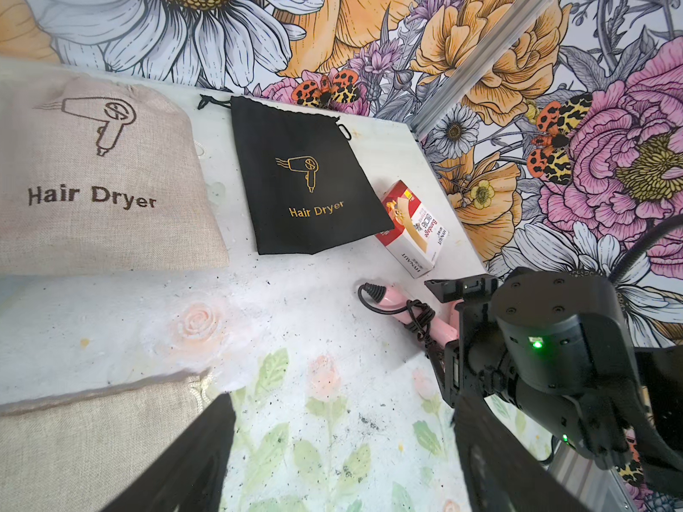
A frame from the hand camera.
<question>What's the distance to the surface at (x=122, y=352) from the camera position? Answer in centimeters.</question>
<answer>Somewhere near 26.2 cm.</answer>
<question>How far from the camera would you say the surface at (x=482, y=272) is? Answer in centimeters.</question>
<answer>I'd say 62.5 cm.</answer>
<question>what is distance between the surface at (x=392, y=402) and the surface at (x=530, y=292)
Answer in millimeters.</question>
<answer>It comes to 247 mm.</answer>
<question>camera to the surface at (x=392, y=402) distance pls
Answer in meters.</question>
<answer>Maybe 0.379 m.</answer>
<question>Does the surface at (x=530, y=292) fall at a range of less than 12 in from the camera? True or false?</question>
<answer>True</answer>
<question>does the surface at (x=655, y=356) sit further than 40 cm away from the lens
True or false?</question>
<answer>False</answer>
